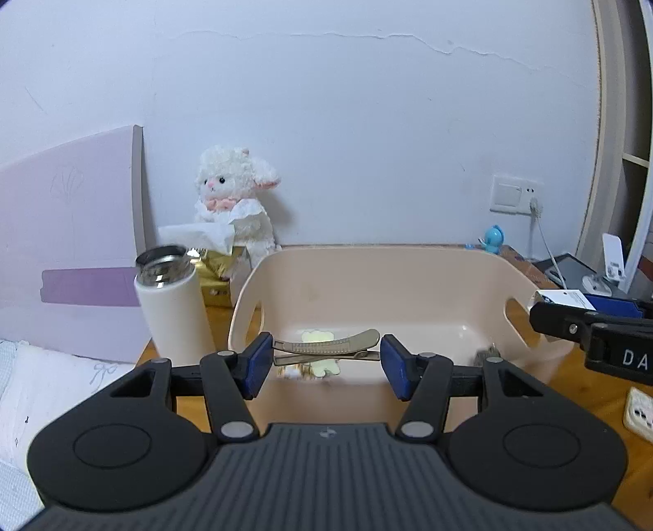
Give me the range from the camera to the pink plastic bin at (393, 262).
Approximately 36.1 cm.
Is the plush lamb at (233, 204) in front of the spot at (331, 277), as seen from the camera? Answer yes or no.
No.
what is distance of the spot at (441, 322) to the camera
It's roughly 39.0 cm from the lens.
Next, the distance between the pink plastic bin at (393, 262) and the spot at (441, 322).
About 11.4 cm.
